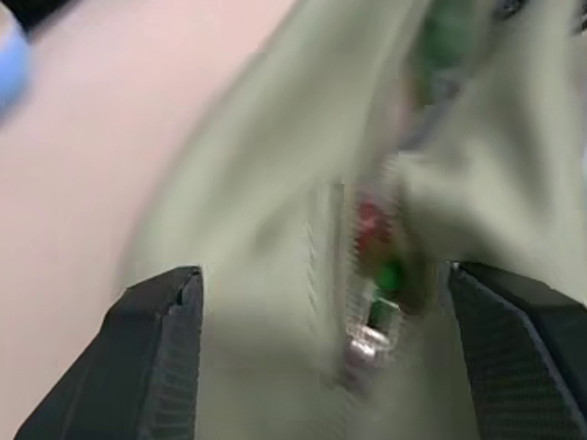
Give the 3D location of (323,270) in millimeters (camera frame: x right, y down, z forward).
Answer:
(5, 9, 119)

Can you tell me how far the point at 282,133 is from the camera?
0.125 metres

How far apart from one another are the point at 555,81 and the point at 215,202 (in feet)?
0.214

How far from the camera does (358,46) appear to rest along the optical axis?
14.6 cm

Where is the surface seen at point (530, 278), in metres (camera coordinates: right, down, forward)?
(0.034, 0.008, 0.094)

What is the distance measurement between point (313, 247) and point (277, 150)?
1.9cm

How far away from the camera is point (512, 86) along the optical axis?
124 mm

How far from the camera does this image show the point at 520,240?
3.84 inches

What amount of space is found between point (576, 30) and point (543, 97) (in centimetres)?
2.6

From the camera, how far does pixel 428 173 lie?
4.68 inches

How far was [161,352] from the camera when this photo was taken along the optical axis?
74 mm

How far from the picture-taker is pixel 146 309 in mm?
80

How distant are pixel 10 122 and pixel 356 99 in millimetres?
468

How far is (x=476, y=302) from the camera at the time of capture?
0.306ft

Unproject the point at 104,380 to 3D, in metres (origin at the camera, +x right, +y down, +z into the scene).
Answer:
(-0.020, 0.017, 0.069)

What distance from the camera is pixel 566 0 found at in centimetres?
13.1

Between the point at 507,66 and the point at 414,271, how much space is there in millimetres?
45
